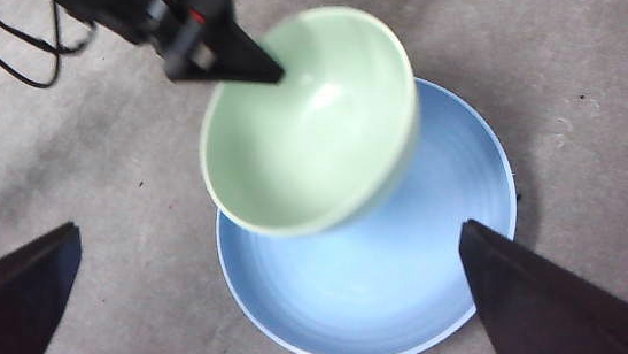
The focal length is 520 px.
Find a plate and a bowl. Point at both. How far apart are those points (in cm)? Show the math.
Plate: pixel (398, 289), depth ~ 32.0 cm
Bowl: pixel (312, 121), depth ~ 34.6 cm
Difference across the image ~ 11.5 cm
Depth difference = 34.6 - 32.0 = 2.6 cm
Distance = sqrt(difference across the image**2 + depth difference**2) = sqrt(11.5**2 + 2.6**2) = 11.8 cm
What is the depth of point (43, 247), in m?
0.107
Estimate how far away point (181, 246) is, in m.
0.402
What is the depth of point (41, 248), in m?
0.106
